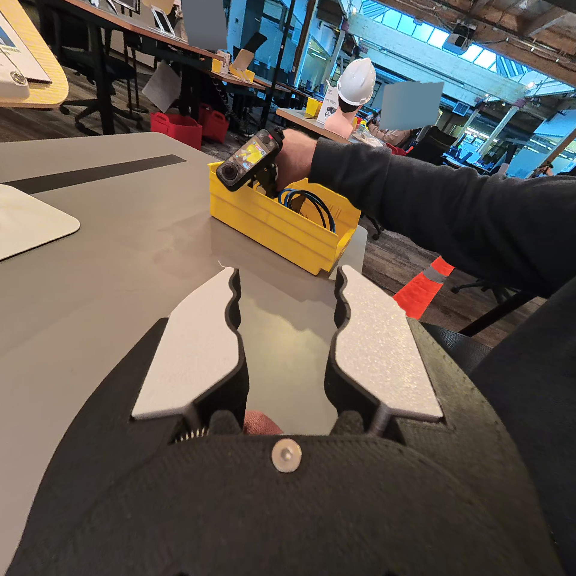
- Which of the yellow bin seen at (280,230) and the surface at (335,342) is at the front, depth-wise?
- The surface at (335,342)
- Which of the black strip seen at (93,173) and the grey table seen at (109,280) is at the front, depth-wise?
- The grey table
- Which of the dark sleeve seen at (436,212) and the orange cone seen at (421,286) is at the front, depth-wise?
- The dark sleeve
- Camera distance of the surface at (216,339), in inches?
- 3.2 inches
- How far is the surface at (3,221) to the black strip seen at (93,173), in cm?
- 21.9 centimetres
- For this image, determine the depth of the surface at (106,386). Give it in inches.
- 2.6 inches
